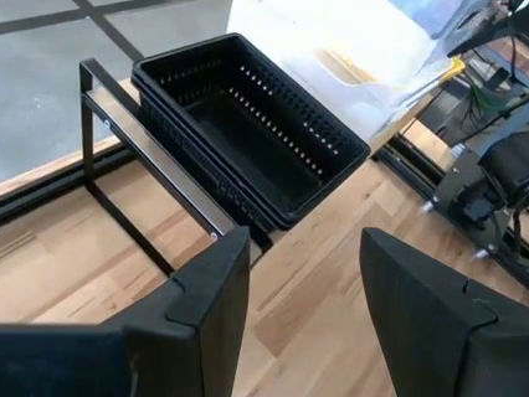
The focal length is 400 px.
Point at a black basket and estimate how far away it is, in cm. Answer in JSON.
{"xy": [252, 128], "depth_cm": 35.9}
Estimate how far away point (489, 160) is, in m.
0.59
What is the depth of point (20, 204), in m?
0.39
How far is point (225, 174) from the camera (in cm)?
26.5
